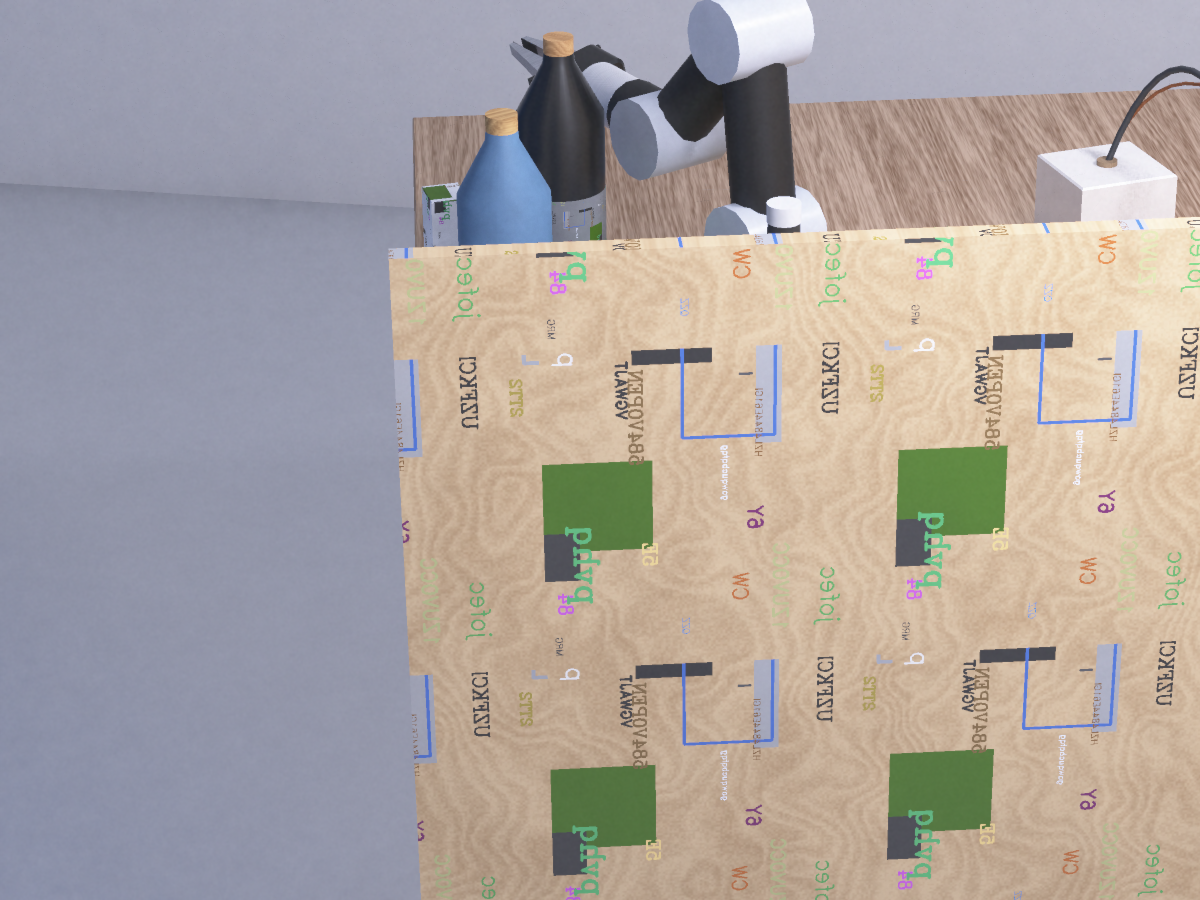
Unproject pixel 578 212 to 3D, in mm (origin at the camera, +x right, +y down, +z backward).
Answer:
(-21, -235, -3148)

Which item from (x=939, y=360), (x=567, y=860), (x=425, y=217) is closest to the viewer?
(x=939, y=360)

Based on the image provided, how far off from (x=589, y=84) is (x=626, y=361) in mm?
921

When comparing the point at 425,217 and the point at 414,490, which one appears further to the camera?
the point at 425,217

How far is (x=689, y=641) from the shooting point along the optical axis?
2525 mm

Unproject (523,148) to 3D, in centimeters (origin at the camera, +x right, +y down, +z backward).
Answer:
(-7.0, -27.8, -293.3)

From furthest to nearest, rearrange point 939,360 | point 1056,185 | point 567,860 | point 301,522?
point 301,522, point 1056,185, point 567,860, point 939,360

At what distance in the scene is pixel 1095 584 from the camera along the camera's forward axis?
8.280 feet

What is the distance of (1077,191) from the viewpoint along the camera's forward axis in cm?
326.5

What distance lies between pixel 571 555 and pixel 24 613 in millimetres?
1948

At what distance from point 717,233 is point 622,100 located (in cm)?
17.1

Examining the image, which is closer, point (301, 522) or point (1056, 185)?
point (1056, 185)

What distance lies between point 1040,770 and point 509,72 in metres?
2.974

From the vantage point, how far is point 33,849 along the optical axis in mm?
3768

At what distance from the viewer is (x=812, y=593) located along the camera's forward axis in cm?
251.2

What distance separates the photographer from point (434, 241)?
3064 mm

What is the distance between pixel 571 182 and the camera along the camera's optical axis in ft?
10.275

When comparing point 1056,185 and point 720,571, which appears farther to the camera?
point 1056,185

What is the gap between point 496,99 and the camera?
5.413 meters

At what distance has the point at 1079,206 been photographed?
3266 mm

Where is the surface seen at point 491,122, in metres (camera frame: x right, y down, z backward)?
(-0.099, -0.299, -2.912)

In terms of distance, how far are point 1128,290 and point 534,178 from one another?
0.709m

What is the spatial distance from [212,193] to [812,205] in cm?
262.5
